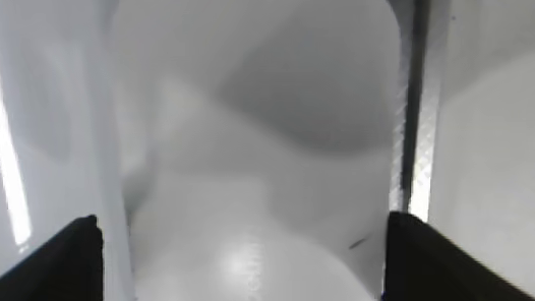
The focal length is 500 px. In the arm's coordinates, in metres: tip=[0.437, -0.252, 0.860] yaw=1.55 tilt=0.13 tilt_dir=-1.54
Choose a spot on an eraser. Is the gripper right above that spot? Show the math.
Eraser: pixel (259, 192)
Where the gripper would land: (241, 243)
Error right in the picture ≈ 0.005 m
Error up in the picture ≈ 0.014 m
Picture right, in the arm's axes = (cos(yaw), sin(yaw)) = (cos(1.55), sin(1.55)) = (0.021, 1.000)
Picture up, in the arm's axes = (-sin(yaw), cos(yaw)) = (-1.000, 0.021)
Move = error right × picture right + error up × picture up = 0.005 × (0.021, 1.000) + 0.014 × (-1.000, 0.021) = (-0.014, 0.005) m
Target = tip + move = (0.437, -0.252) + (-0.014, 0.005) = (0.423, -0.247) m
Length of the move = √((-0.014)² + 0.005²) = 0.015 m
Lined up (within 0.02 m)? 0.015 < 0.02, so yes
